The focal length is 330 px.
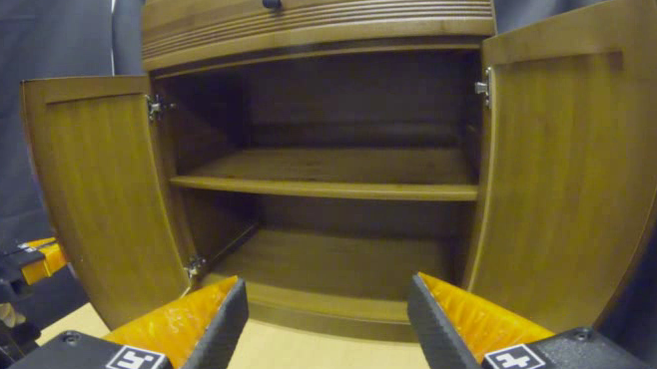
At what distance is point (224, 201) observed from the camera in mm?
757

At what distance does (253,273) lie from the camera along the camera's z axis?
0.718 metres

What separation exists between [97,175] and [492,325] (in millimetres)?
510

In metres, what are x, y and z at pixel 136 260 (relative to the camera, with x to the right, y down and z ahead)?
(-0.333, 0.159, 0.472)

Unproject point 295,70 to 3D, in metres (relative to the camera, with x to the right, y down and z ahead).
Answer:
(-0.086, -0.333, 0.769)

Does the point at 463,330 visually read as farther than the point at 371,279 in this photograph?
No

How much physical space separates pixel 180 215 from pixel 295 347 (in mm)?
372

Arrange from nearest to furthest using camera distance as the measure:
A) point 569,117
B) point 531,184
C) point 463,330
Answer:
point 463,330 → point 569,117 → point 531,184

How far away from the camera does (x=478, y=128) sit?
1.369 feet

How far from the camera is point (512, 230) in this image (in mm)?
300

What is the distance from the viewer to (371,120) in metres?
0.776

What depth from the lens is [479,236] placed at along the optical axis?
398mm

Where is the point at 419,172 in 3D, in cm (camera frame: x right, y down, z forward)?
(15.3, -2.2, 51.7)

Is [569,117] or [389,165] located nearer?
[569,117]

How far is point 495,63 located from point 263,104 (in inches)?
25.35

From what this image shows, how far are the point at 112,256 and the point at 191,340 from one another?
45.2cm

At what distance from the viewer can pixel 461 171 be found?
50.0 centimetres

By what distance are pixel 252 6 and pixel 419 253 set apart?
27.91 inches

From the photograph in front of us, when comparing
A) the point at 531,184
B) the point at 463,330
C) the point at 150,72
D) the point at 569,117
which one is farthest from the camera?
the point at 150,72

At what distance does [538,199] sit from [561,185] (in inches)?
1.72

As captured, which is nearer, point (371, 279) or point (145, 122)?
point (145, 122)

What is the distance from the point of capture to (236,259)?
2.548ft

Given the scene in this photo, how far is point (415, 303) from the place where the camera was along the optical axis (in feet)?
0.446
